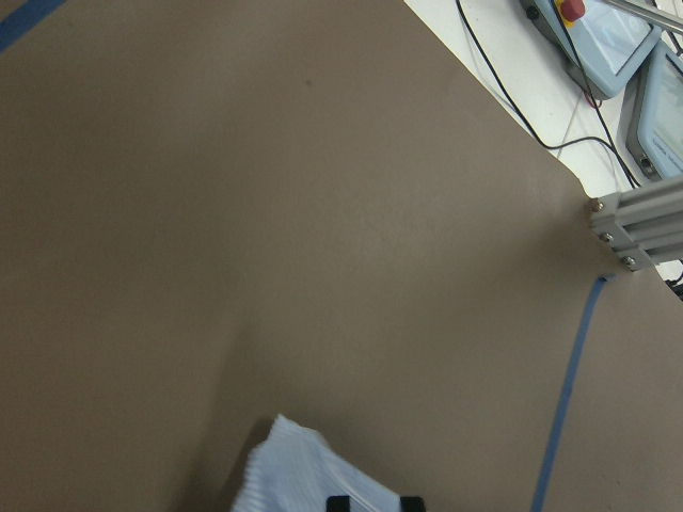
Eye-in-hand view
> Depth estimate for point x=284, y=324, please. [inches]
10.4
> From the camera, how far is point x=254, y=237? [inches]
10.4
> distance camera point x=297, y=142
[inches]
11.5
